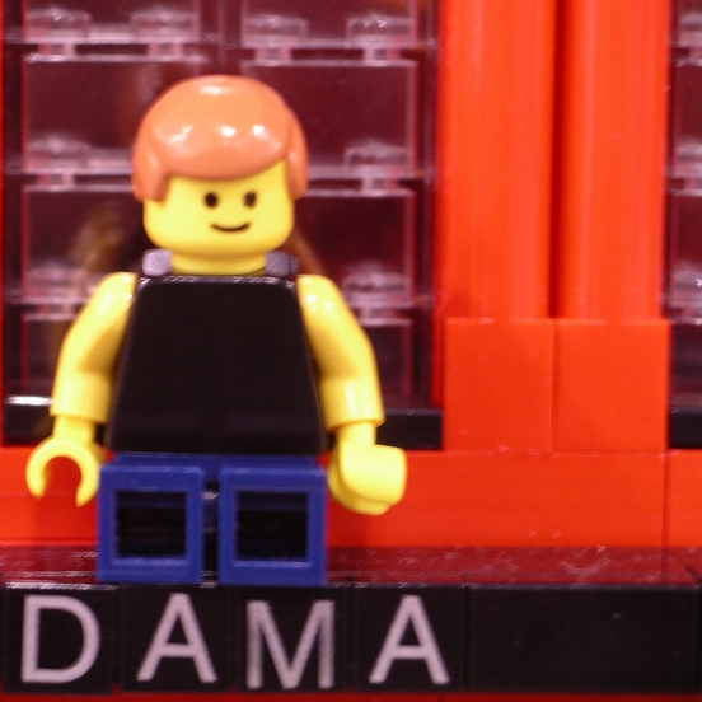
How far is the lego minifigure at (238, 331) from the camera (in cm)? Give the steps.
Endpoints: (222, 74), (222, 584)
Physical size ~ 3.6 cm
Size in the image = 584 - 74 = 510 px
Focal length ~ 3930 px
Depth = focal length * physical size / size in the image = 3930 * 3.6 / 510 = 27.7 cm
